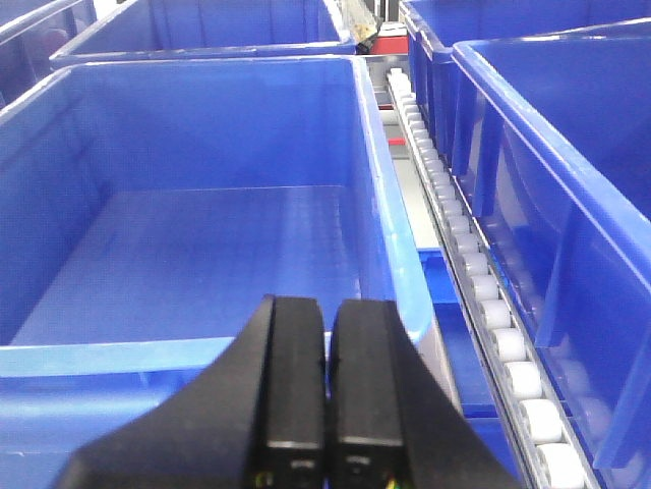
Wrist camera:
Length of the straight line joining pixel x=181, y=349 and pixel x=529, y=260?
[A] 31.6 centimetres
[B] 19.0 centimetres
[A]
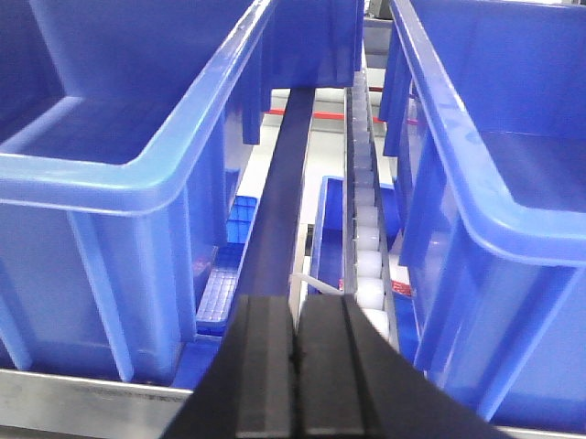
Length of the straight line joining pixel x=33, y=258 and pixel x=14, y=208?
[A] 12.7 centimetres
[B] 3.4 centimetres
[C] 5.3 centimetres
[D] 8.2 centimetres
[B]
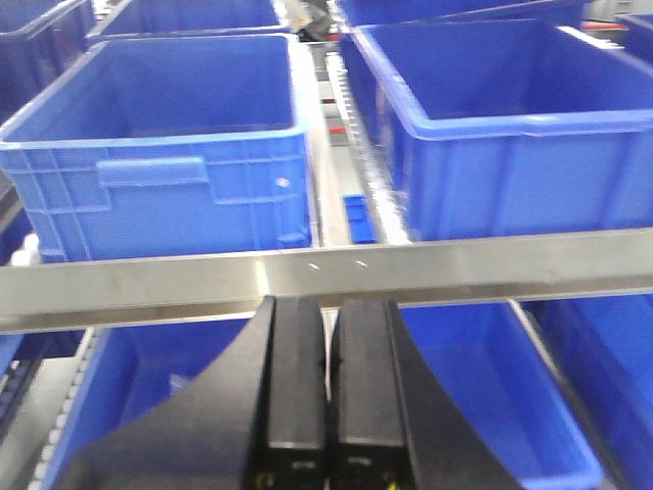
Length of the straight line joining pixel x=221, y=47 and pixel x=188, y=210?
[A] 39.7 centimetres
[B] 67.4 centimetres
[C] 23.3 centimetres
[A]
